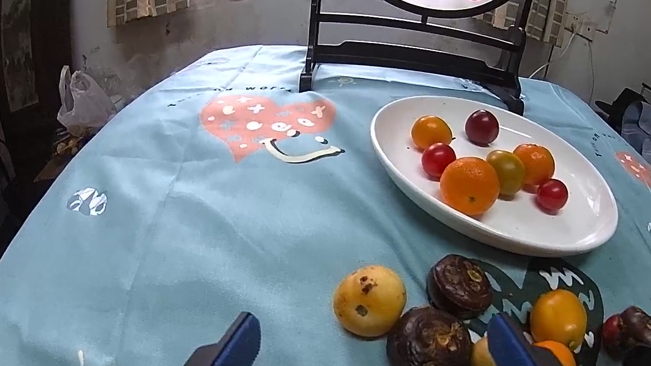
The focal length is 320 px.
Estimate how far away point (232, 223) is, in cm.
20.6
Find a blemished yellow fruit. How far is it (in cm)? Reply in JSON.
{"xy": [369, 301], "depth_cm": 15.2}
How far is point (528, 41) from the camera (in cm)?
93.3
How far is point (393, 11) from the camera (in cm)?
89.5
